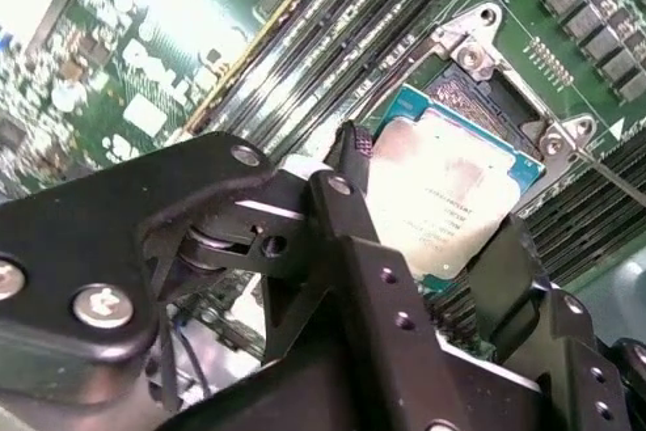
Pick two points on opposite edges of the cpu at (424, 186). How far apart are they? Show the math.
True size ≈ 4.4 cm
Endpoints: (370, 153), (495, 230)
Size in the image = √((495 - 370)² + (230 - 153)²) = 147 px
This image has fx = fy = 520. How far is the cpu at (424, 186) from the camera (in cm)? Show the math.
Depth = focal length × true size / size in the image = 520 × 4.4 / 147 = 15.6 cm
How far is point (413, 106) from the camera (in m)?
0.141
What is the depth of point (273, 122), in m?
0.197
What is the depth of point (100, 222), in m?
0.073
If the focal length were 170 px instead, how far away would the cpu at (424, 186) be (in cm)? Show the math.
Depth = focal length × true size / size in the image = 170 × 4.4 / 147 = 5.1 cm
